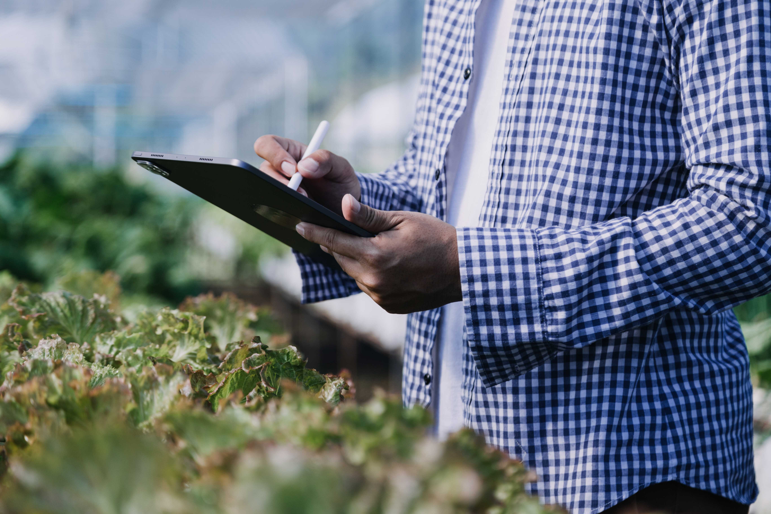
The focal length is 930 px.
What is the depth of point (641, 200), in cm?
92.7
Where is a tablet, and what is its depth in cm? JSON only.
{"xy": [249, 198], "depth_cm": 86.9}
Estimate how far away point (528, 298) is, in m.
0.851
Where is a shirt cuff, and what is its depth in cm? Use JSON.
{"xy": [503, 301], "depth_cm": 85.5}
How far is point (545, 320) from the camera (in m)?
0.848
